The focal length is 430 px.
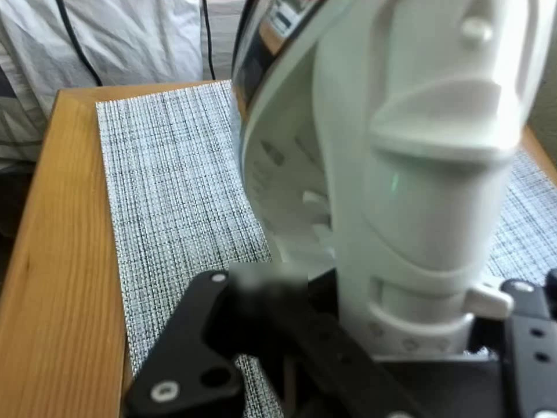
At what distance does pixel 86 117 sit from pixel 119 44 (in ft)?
0.829

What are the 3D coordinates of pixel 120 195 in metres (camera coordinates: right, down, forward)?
(-0.113, -0.010, 0.311)

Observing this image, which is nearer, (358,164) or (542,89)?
(358,164)

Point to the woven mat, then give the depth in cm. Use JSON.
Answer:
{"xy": [168, 191], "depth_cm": 31.5}

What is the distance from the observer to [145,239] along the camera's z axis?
292 millimetres

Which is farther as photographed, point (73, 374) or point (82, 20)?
point (82, 20)

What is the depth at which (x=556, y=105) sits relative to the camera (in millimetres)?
431

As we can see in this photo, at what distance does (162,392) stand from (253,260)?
0.198 metres

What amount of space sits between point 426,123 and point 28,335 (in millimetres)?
264

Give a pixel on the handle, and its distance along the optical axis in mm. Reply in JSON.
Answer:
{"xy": [429, 214], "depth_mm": 89}

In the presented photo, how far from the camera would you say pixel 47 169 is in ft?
1.062

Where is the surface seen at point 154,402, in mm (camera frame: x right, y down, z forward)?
(-24, 37, 83)

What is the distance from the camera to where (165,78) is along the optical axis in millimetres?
576

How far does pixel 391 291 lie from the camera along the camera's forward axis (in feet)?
0.338

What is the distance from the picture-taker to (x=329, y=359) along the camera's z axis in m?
0.087

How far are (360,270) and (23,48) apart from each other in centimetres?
58.0

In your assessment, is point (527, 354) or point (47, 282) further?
point (47, 282)

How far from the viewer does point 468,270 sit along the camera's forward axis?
0.325 feet

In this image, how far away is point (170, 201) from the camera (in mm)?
310
